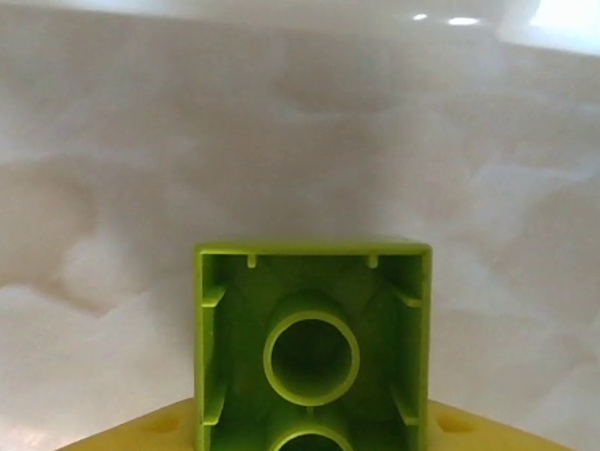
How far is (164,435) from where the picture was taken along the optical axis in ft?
0.248

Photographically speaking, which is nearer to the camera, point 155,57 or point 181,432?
point 181,432

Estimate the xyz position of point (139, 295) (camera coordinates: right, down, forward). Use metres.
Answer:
(-0.030, 0.013, 0.100)

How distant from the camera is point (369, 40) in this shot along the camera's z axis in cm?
9.7

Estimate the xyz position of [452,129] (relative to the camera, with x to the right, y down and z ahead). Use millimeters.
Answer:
(28, -18, 99)

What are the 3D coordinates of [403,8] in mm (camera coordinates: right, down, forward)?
(19, -39, 97)

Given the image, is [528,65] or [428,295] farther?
[528,65]

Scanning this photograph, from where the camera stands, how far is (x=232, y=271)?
0.245 feet

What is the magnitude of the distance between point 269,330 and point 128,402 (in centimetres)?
4.8

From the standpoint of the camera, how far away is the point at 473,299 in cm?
10.1

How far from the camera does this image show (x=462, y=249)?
101mm

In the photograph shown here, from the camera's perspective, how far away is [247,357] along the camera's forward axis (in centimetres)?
7.6

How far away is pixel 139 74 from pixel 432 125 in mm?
55

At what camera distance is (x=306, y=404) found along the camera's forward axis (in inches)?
2.68

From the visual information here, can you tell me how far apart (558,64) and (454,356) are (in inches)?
2.27

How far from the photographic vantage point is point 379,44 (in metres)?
0.097

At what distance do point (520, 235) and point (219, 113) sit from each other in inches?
2.38

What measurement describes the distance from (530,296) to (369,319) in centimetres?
4.3

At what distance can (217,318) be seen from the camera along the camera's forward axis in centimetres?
7.5
